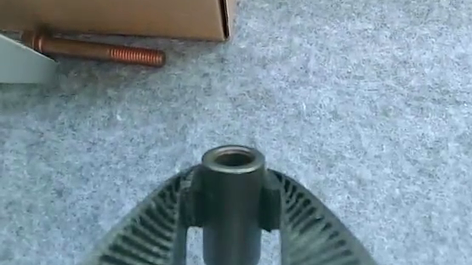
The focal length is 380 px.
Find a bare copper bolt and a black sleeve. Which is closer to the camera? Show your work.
Bare copper bolt: pixel (93, 50), depth ~ 20.9 cm
Black sleeve: pixel (230, 229), depth ~ 11.4 cm
Compare the depths: 11.4 < 20.9
Answer: black sleeve
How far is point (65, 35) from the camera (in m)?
0.215
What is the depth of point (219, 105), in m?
0.209
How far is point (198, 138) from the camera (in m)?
0.202
